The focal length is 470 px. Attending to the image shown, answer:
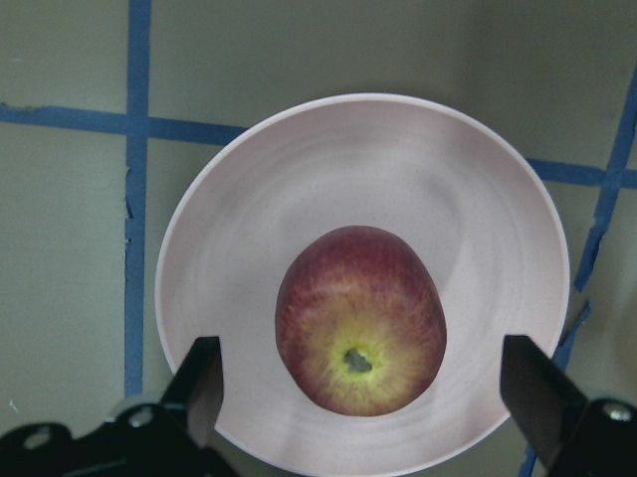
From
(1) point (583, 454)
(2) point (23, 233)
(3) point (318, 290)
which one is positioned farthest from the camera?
(2) point (23, 233)

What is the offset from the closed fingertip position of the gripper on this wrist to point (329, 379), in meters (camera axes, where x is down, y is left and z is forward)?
(0.016, 0.010, 0.020)

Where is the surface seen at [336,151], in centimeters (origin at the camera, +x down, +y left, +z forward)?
(-4.0, -0.5, 21.6)

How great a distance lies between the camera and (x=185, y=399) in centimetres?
11.0

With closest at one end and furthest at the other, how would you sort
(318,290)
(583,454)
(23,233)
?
(583,454) < (318,290) < (23,233)

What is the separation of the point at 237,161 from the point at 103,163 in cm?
7.2

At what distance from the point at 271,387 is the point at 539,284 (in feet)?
0.49

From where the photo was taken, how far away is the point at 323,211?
0.23m

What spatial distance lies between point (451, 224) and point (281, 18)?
12.6 centimetres

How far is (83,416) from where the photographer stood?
263 mm

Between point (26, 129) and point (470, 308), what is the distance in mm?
236

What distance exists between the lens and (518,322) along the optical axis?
0.24 m

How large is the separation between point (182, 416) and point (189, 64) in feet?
0.53

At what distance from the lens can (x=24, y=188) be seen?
22.5 cm

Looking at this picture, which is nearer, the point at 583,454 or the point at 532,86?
the point at 583,454

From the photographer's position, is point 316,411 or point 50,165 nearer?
point 50,165

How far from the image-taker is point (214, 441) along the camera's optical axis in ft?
0.89

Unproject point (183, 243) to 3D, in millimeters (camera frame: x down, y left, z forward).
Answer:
(3, 65, 213)

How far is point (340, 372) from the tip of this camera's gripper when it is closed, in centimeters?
2.4

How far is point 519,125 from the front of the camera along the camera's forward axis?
0.744 feet

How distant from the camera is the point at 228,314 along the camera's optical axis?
23.9 cm

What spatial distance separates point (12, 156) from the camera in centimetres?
22.1

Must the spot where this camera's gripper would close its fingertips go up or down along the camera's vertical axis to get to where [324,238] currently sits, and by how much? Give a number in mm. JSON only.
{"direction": "up", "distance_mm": 38}

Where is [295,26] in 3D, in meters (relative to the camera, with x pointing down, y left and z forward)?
(-0.095, 0.014, 0.210)

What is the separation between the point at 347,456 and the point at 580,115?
21.3 centimetres

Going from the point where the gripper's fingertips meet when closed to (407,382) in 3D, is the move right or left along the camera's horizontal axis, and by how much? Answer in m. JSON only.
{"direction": "right", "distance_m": 0.019}

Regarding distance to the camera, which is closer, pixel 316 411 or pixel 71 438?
pixel 71 438
